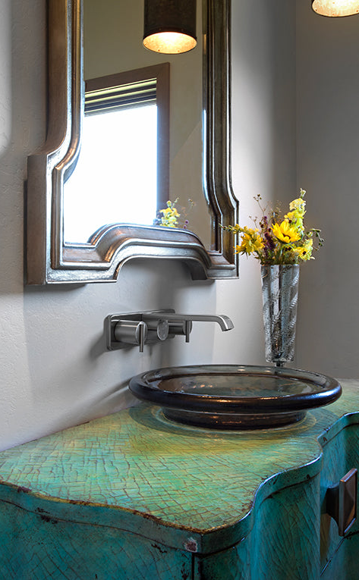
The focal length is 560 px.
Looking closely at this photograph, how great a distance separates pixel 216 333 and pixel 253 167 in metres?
0.58

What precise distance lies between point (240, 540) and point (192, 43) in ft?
3.83

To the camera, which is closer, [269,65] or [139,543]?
[139,543]

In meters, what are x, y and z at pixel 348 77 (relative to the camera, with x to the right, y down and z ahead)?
(0.59, -0.75, 1.99)

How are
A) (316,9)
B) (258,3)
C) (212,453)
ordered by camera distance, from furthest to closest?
(258,3), (316,9), (212,453)

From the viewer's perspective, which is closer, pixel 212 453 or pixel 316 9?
pixel 212 453

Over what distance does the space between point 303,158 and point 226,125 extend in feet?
2.23

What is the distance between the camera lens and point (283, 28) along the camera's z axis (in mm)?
2007

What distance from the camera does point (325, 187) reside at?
2.04m

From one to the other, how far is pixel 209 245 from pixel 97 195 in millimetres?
480

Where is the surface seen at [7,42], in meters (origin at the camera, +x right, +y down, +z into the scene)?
(-0.27, -0.39, 0.89)

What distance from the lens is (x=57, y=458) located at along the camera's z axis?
82 cm

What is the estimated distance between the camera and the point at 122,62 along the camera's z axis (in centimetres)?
114

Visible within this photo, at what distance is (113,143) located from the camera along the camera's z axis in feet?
3.64

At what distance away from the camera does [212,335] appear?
1.51 meters

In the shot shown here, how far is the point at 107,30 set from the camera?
3.62ft

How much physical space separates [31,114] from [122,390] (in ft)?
1.85

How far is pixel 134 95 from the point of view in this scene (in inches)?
45.8

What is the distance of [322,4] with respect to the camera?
4.81 feet

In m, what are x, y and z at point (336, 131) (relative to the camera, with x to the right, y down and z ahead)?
(0.56, -0.56, 2.01)

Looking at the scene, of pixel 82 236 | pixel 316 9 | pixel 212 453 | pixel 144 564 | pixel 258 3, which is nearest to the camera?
pixel 144 564

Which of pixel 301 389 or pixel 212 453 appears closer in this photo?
pixel 212 453

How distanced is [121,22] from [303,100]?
1.12 metres
